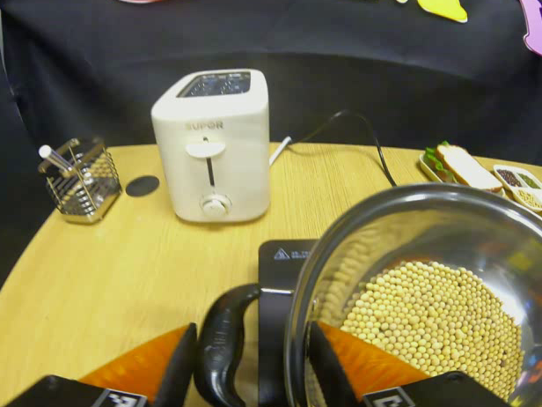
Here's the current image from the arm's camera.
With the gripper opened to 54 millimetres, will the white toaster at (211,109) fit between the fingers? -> no
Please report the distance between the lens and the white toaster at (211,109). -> 23.2 centimetres
